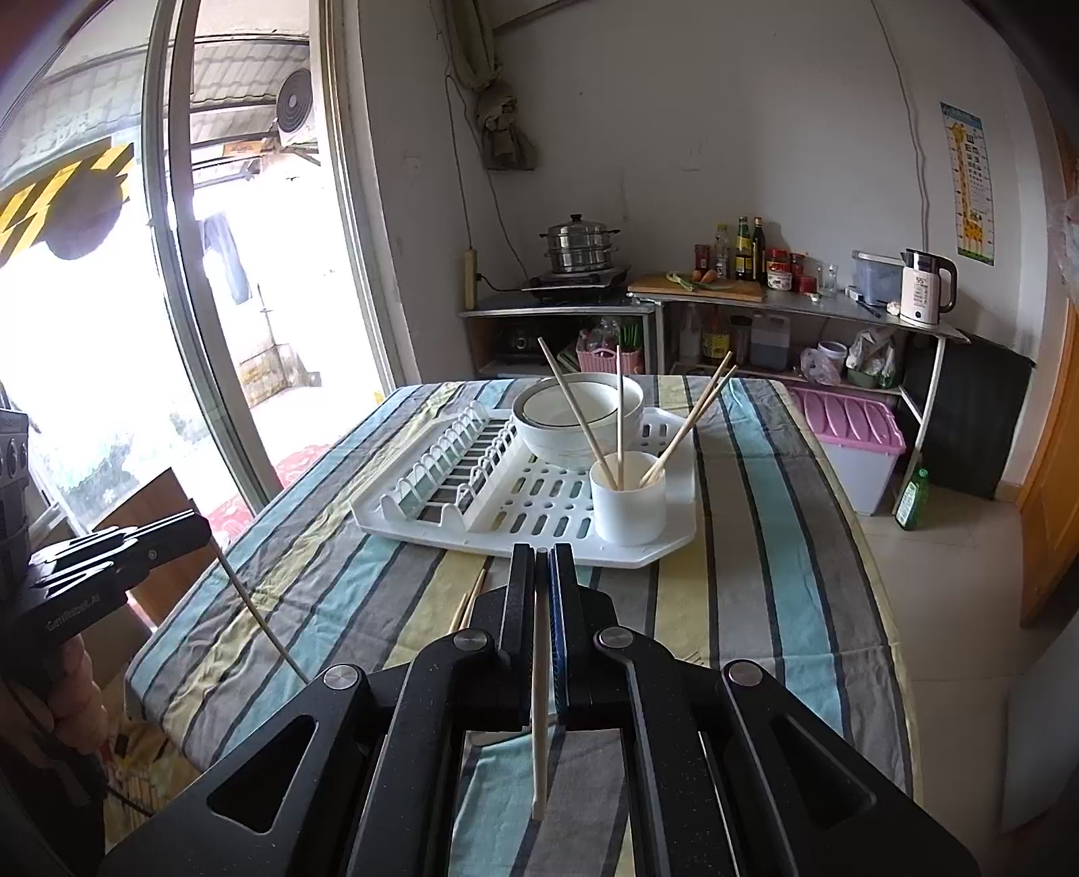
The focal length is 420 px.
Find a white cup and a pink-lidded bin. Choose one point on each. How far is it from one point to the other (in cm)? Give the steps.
White cup: at (624, 516), depth ≈ 34.4 cm
Pink-lidded bin: at (860, 436), depth ≈ 106.7 cm
Offset in the image plane ≈ 100.1 cm
Depth offset = 106.7 - 34.4 = 72.3 cm
Distance = √(offset in the image plane² + depth offset²) = √(100.1² + 72.3²) = 123.5 cm
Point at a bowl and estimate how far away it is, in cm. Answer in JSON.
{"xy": [548, 430], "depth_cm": 42.7}
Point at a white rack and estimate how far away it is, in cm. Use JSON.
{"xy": [522, 500], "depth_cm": 44.8}
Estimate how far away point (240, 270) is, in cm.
197.5
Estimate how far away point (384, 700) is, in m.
0.066
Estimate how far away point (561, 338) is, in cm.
157.8
